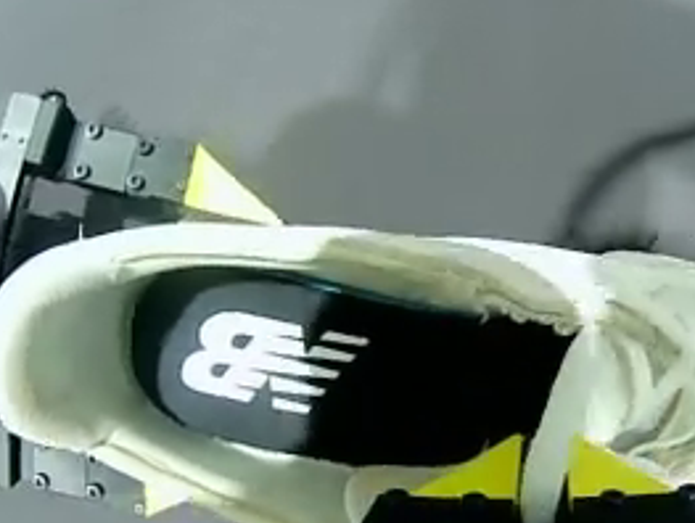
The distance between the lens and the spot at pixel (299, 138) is 9 inches.
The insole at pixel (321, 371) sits 7 inches from the camera.
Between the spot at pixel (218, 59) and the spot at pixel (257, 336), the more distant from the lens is the spot at pixel (218, 59).
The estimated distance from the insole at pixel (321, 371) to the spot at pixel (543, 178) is 5 inches.
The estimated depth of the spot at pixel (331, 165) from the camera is 9 inches.
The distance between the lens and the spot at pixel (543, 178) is 8 inches.
